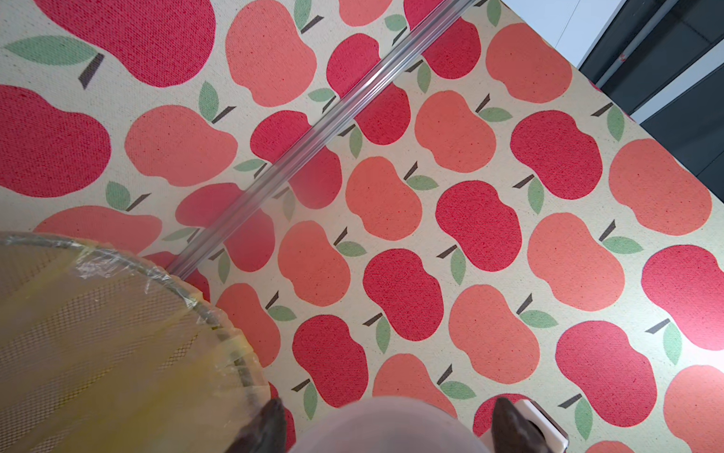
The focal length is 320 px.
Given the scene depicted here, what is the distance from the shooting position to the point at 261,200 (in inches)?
29.40

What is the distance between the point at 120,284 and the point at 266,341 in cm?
47.0

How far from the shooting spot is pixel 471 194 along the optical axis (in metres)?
0.64

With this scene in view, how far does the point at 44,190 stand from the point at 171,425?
38.2 centimetres

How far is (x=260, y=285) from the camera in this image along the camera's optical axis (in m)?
0.73

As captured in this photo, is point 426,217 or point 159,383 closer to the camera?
point 159,383

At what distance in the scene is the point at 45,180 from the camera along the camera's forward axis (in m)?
0.45

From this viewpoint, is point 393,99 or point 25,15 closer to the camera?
point 25,15

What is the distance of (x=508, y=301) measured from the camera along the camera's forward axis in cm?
59.6

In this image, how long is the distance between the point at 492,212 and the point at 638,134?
31.0 cm

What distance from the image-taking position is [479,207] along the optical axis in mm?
635

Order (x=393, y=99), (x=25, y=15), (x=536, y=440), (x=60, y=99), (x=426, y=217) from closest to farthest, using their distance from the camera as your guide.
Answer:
(x=536, y=440), (x=25, y=15), (x=60, y=99), (x=426, y=217), (x=393, y=99)

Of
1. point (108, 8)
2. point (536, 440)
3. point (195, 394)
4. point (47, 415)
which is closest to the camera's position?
point (536, 440)

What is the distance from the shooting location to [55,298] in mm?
259

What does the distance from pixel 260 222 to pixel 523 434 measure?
737mm

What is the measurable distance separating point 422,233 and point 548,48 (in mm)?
454

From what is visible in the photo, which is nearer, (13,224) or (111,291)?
(111,291)

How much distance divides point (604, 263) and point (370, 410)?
2.173 feet

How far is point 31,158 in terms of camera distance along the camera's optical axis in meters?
0.42

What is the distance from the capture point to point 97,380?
304 millimetres

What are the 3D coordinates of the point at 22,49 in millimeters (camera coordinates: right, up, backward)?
(-332, 163, -347)

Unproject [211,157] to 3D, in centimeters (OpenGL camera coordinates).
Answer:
(-27.1, 11.7, -60.9)

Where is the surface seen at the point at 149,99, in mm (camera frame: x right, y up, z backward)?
(-286, 161, -461)
